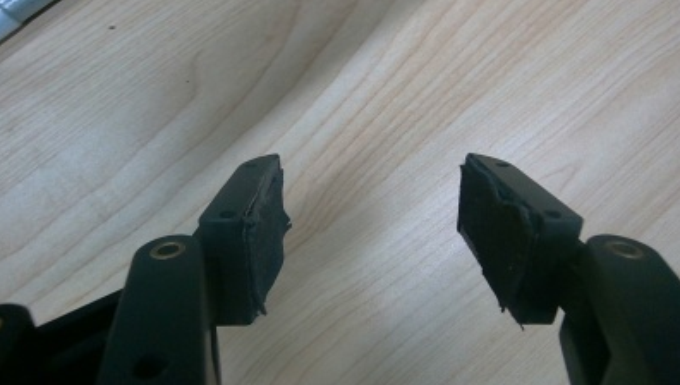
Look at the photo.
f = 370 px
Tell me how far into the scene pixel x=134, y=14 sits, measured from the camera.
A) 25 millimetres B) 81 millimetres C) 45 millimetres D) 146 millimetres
D
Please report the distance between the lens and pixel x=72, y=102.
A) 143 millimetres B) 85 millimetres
A
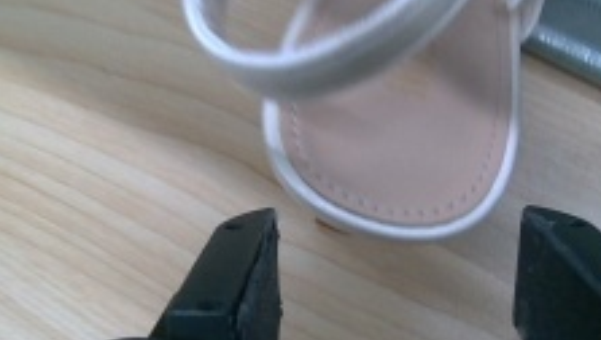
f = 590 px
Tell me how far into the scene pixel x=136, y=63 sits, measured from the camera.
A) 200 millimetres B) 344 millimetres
A
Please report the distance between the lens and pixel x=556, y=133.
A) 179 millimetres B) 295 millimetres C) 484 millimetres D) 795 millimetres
A
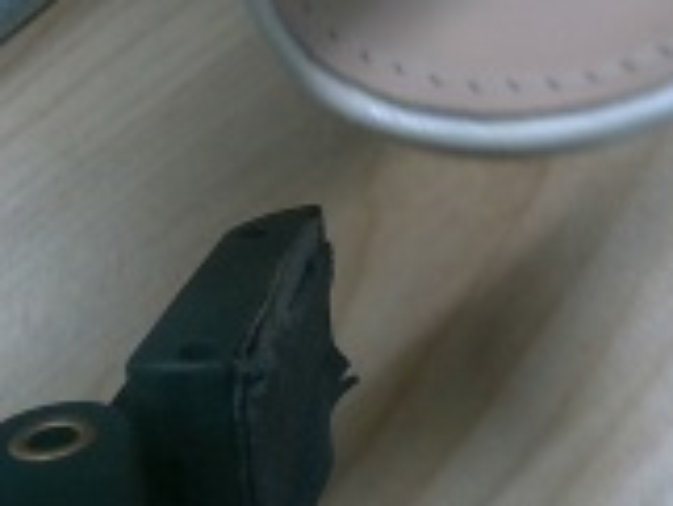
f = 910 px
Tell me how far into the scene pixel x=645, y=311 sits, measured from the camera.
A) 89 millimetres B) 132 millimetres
B
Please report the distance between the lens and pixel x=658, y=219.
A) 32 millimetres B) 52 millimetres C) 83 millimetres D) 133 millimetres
D
